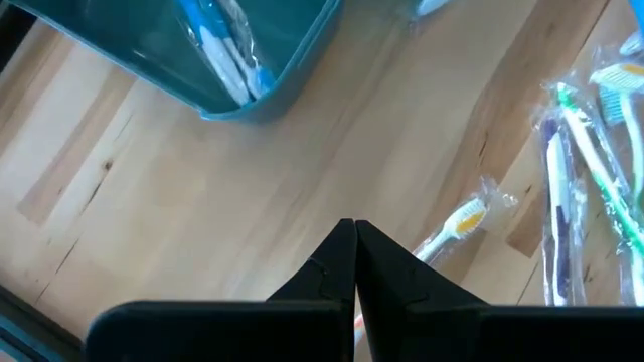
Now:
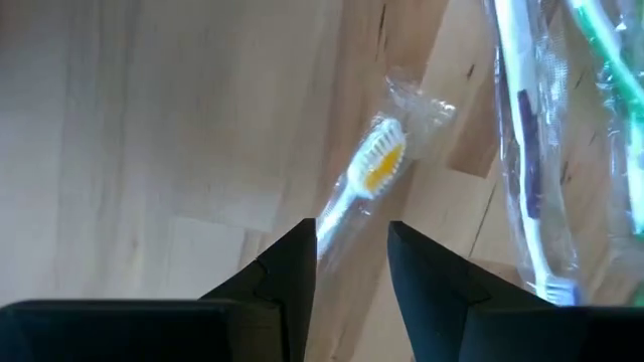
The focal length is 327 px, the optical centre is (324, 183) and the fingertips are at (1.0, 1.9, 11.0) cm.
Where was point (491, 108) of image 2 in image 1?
[539, 214]
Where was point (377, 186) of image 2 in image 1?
[463, 233]
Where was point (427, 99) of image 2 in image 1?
[501, 193]
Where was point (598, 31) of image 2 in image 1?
[605, 185]
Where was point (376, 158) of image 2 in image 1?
[467, 216]
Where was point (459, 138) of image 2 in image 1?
[516, 226]
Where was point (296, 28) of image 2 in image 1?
[436, 141]
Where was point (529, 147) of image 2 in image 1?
[561, 241]
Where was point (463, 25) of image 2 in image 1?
[527, 163]
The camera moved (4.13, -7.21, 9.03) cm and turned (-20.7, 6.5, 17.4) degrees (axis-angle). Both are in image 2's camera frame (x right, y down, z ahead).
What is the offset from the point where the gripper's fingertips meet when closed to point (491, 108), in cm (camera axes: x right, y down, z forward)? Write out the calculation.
Same point in image 1: (539, 214)
Lens distortion: small
With the camera's turn undone = (539, 214) rotated by (20.7, -6.5, -17.4) degrees = (483, 36)
Parallax in y = 36 − 108 = -72 px
Pixels from centre = 36 − 183 = -147 px
Depth = (focal length × move down − pixels from centre × move ahead) ÷ parallax = (327 × (-7.21) − (-147) × 9.03) ÷ (-72) = (-2357.67 − (-1327.41)) ÷ (-72) = -1030.26 ÷ (-72) = 14.3 cm
Right of the camera = (x − centre x) × depth ÷ focal length = (491 − 324) × 14.3 ÷ 327 = 7.3 cm
Down from the camera = (y − centre y) × depth ÷ focal length = (108 − 183) × 14.3 ÷ 327 = -3.3 cm
From the fingertips = (right, down, depth) − fingertips = (7.3, -3.3, 14.3) − (1.0, 1.9, 11.0) = (6.3, -5.2, 3.3) cm
Between the fingers? no
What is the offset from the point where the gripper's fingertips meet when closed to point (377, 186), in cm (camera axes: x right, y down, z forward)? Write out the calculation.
Same point in image 1: (463, 233)
Lens distortion: small
With the camera's turn undone = (463, 233) rotated by (20.7, -6.5, -17.4) degrees = (415, 77)
Parallax in y = 77 − 186 = -109 px
Pixels from centre = 77 − 183 = -106 px
Depth = (focal length × move down − pixels from centre × move ahead) ÷ parallax = (327 × (-7.21) − (-106) × 9.03) ÷ (-109) = (-2357.67 − (-957.18)) ÷ (-109) = -1400.49 ÷ (-109) = 12.8 cm
Right of the camera = (x − centre x) × depth ÷ focal length = (377 − 324) × 12.8 ÷ 327 = 2.1 cm
Down from the camera = (y − centre y) × depth ÷ focal length = (186 − 183) × 12.8 ÷ 327 = 0.1 cm
From the fingertips = (right, down, depth) − fingertips = (2.1, 0.1, 12.8) − (1.0, 1.9, 11.0) = (1.1, -1.8, 1.8) cm
Between the fingers? no
